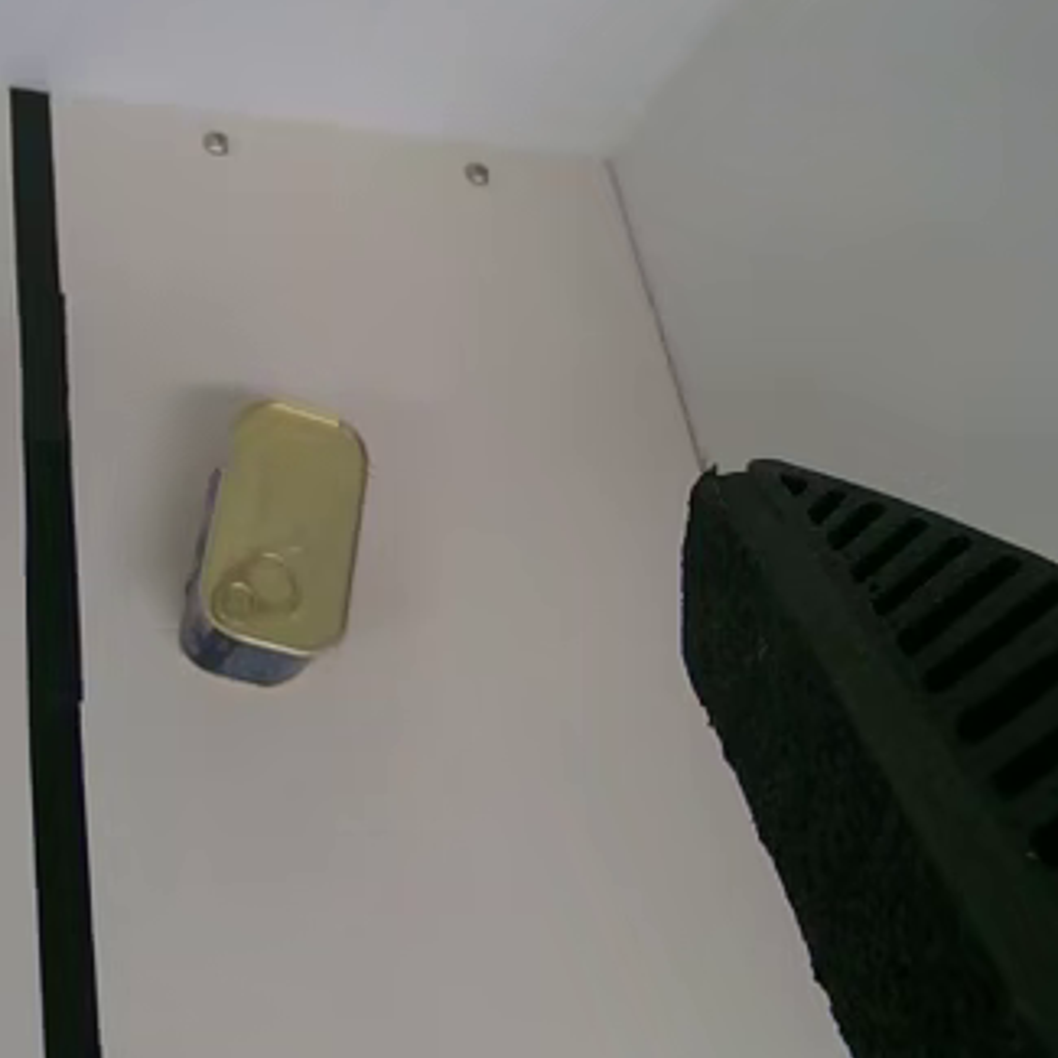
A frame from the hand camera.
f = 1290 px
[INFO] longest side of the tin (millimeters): 107
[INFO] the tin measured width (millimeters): 58
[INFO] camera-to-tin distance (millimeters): 479
